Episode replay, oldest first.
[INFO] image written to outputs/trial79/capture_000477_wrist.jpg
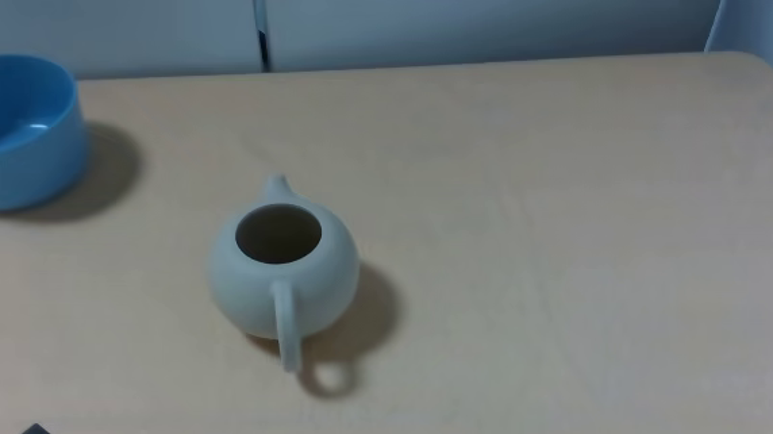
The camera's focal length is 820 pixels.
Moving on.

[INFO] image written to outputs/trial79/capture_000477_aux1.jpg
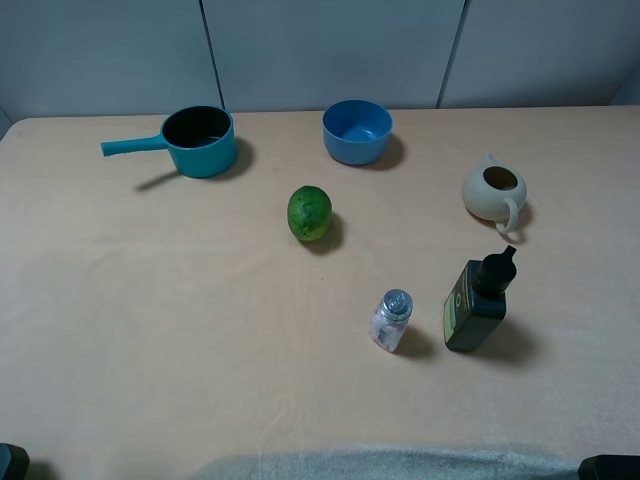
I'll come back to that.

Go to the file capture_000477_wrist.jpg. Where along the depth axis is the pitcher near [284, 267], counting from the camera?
Around 43.6 cm.
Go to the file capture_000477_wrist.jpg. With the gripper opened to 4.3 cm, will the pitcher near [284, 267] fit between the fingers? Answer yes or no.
No.
